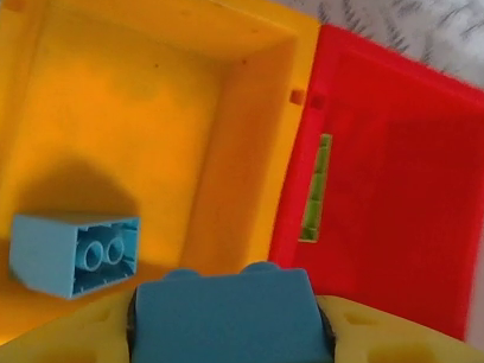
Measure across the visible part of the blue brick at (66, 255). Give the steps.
True size: about 6.0 cm
Opposite edges: (9, 252), (136, 260)
Apparent size = sqrt((136 - 9)^2 + (260 - 252)^2) = 127 px
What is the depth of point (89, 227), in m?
0.20
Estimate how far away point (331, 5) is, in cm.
29.0
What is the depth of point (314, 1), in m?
0.28
